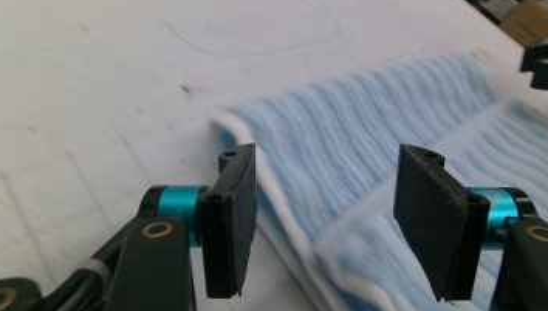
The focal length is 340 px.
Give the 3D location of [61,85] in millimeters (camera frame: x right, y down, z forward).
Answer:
(-89, -29, 146)

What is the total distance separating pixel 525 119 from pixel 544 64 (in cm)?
5.7

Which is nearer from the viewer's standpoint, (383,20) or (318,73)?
(318,73)

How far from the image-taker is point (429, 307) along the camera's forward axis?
5.00 inches

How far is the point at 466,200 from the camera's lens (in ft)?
0.23

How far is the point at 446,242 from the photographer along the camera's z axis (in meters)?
0.07

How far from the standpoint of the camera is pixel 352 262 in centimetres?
12.4

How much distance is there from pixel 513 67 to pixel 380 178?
34.0cm

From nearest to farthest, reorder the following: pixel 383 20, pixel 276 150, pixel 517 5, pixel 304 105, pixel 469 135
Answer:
pixel 276 150
pixel 304 105
pixel 469 135
pixel 383 20
pixel 517 5

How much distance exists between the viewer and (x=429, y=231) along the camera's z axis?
8.2cm

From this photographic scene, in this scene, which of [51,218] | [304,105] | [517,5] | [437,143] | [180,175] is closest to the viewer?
[51,218]

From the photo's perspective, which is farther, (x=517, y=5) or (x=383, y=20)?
(x=517, y=5)

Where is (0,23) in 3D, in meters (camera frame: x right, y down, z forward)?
(-0.119, -0.058, 0.154)

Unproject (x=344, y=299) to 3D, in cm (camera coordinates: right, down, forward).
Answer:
(2.5, 5.2, 11.9)

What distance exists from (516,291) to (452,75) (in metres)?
0.26

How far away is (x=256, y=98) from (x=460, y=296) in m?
0.14

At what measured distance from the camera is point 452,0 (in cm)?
46.0

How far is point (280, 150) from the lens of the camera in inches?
6.61

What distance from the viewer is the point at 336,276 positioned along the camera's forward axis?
12.1cm

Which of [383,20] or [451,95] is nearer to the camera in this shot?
[451,95]

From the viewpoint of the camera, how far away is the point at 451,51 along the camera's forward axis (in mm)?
341

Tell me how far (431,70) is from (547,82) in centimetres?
8.7

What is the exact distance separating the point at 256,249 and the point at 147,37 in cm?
12.6
